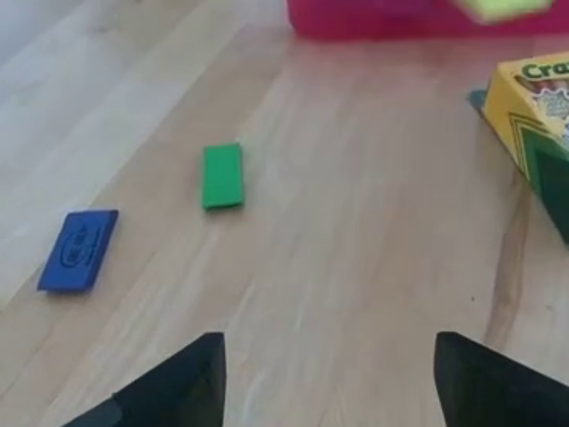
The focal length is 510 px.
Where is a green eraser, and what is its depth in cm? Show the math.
Location: (222, 155)
Opposite edges: (202, 175), (241, 175)
Span in pixels = 241 − 202 = 39 px
True span ≈ 1.9 cm
Depth = focal length × true span / span in pixels = 510 × 1.9 / 39 = 24.8 cm
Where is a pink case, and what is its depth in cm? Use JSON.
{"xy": [339, 11], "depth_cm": 30.8}
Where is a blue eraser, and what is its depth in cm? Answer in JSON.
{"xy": [72, 266], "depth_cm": 21.2}
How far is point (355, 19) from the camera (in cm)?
31.1
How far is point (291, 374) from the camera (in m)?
0.180
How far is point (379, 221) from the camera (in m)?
0.224
